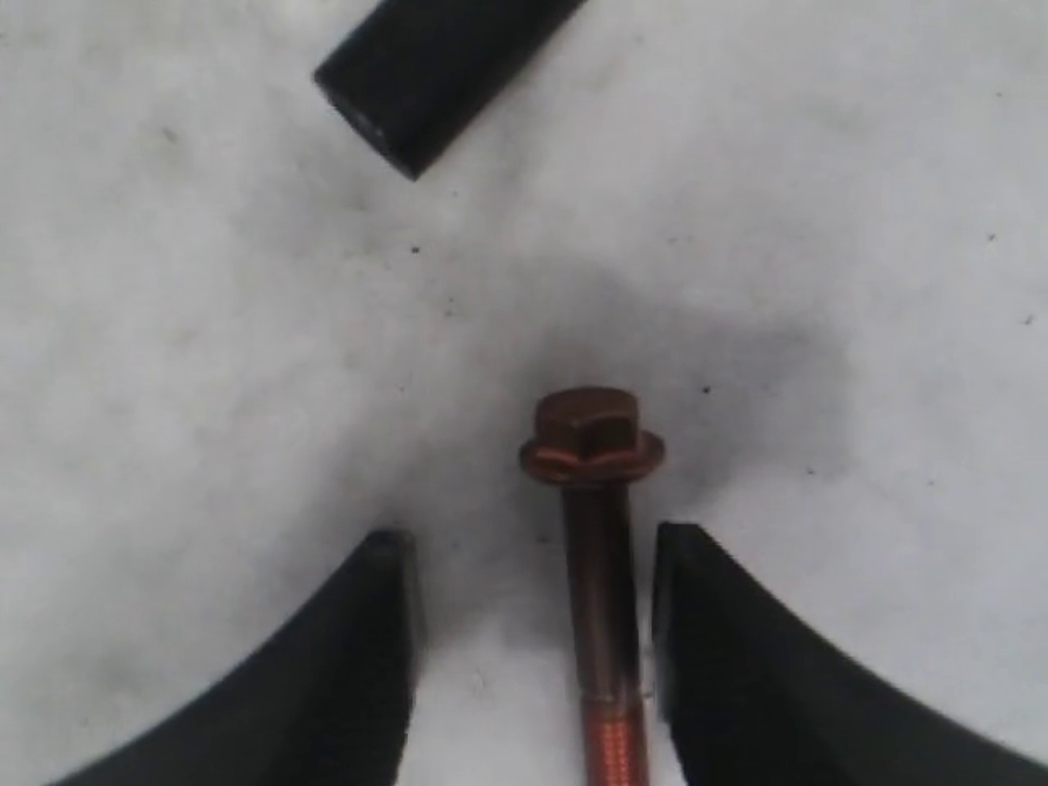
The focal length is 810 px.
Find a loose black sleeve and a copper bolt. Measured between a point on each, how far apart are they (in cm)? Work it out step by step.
Loose black sleeve: at (434, 67), depth ≈ 10.2 cm
Copper bolt: at (600, 541), depth ≈ 11.8 cm
Gap across the image ≈ 6.7 cm
Depth gap = 11.8 - 10.2 = 1.6 cm
Straight-line distance = √(gap across the image² + depth gap²) = √(6.7² + 1.6²) = 6.9 cm
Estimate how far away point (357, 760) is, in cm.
8.4
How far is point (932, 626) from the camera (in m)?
0.147
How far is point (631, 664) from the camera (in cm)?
12.3
